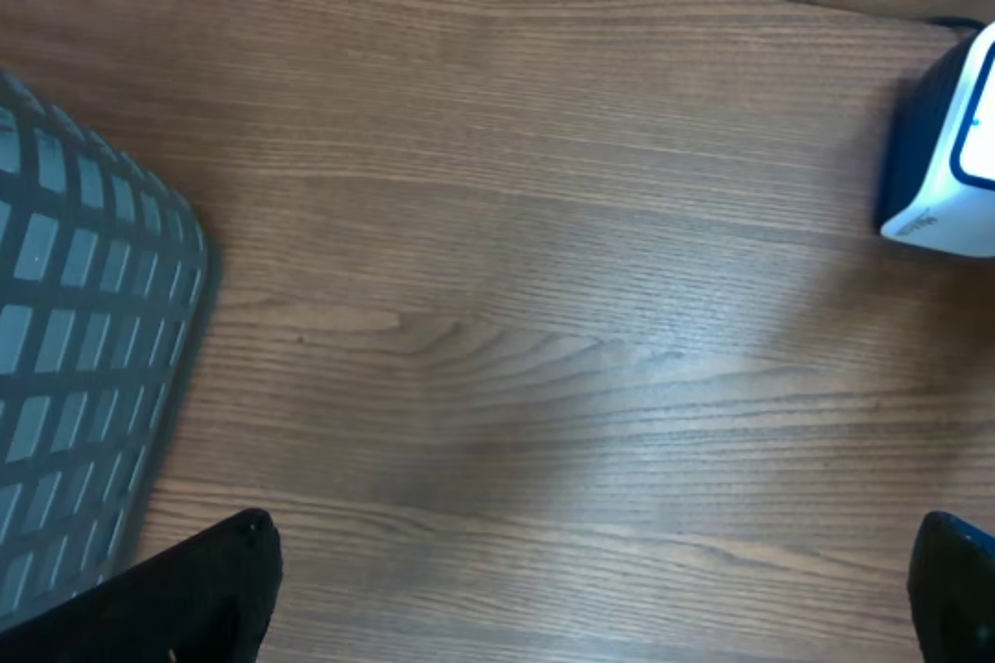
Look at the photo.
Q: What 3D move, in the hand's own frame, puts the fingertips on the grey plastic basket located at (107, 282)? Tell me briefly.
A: You'd move 8.7 inches left, 1.0 inches down and 7.2 inches forward.
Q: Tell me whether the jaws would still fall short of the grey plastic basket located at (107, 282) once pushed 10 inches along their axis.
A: no
